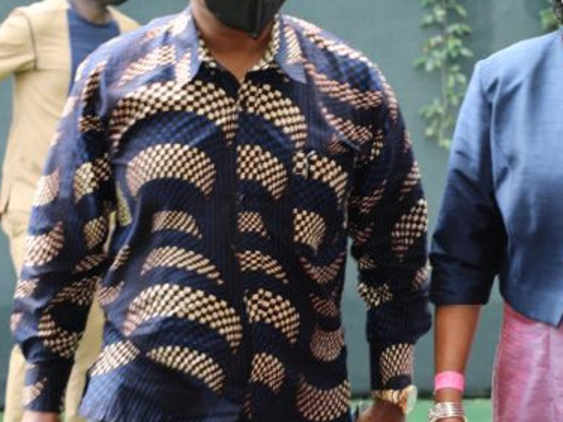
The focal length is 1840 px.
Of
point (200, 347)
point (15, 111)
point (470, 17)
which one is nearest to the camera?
point (200, 347)

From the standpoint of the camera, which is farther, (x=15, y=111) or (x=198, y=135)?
(x=15, y=111)

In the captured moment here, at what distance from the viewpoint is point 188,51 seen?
3.99 m

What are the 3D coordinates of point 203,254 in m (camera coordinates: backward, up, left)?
(-3.92, -0.09, 0.17)

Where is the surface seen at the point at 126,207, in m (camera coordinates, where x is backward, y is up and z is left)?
(-4.01, 0.01, 0.33)

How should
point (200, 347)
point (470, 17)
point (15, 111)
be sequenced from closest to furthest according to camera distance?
point (200, 347) < point (15, 111) < point (470, 17)

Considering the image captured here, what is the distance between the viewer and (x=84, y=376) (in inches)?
281

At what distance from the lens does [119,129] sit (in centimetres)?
397

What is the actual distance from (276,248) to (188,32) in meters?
0.51

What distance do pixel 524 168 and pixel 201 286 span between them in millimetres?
755

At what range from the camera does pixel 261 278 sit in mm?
3943

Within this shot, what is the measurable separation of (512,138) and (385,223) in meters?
0.35

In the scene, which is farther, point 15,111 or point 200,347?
point 15,111

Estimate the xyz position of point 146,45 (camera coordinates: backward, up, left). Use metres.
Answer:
(-4.05, 0.36, 0.30)

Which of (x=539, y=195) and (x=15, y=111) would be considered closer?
(x=539, y=195)

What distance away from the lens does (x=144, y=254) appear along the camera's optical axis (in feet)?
13.0

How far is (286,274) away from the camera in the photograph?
398 centimetres

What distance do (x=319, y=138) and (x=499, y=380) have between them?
691mm

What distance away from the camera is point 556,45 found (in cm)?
420

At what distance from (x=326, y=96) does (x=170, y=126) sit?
363 mm

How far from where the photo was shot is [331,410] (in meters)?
4.07

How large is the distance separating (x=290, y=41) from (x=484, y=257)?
0.67 meters

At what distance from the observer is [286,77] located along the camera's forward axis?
4.02 metres
